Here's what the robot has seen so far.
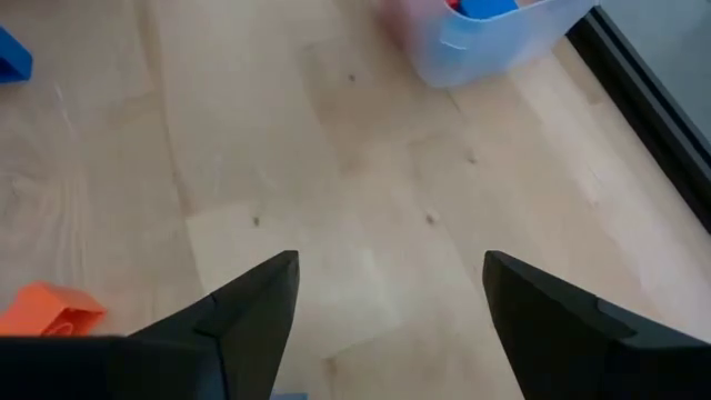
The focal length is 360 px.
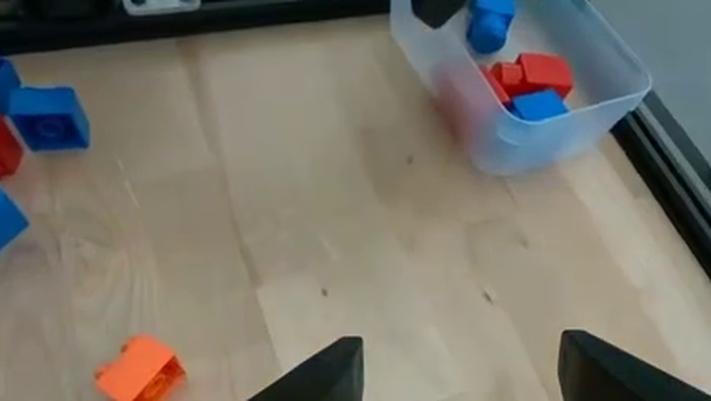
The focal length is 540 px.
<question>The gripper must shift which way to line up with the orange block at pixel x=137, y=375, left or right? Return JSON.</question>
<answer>{"value": "left"}</answer>
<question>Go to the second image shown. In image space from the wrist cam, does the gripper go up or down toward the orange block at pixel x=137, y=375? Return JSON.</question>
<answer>{"value": "down"}</answer>
